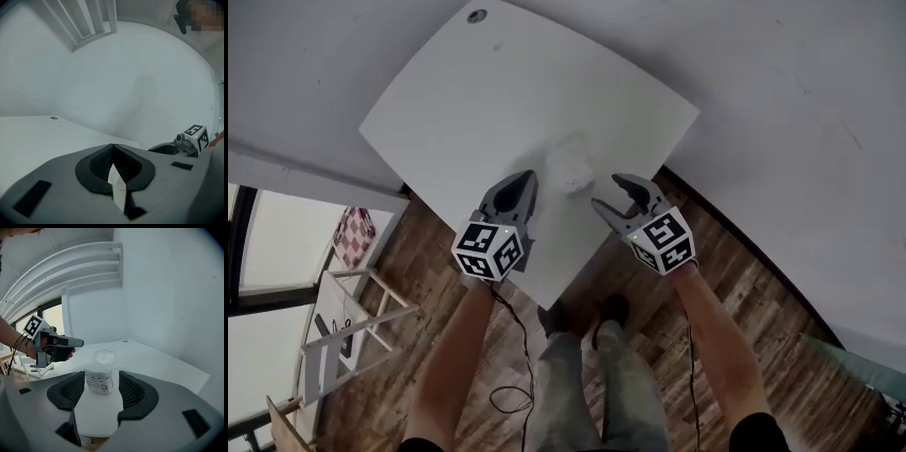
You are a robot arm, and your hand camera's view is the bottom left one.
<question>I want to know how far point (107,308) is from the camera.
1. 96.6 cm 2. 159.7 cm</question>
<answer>1.</answer>
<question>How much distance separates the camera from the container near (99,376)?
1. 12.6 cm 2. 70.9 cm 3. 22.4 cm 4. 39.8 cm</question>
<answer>1.</answer>
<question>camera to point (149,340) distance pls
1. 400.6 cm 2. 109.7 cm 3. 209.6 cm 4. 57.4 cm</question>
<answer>4.</answer>
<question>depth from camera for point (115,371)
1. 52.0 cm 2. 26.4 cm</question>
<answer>2.</answer>
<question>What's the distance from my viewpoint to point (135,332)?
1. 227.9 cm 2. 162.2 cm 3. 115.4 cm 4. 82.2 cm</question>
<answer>4.</answer>
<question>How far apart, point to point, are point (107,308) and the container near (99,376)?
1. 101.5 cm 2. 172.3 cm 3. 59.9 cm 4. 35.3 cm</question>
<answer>1.</answer>
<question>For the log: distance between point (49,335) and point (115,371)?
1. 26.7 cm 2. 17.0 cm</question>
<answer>1.</answer>
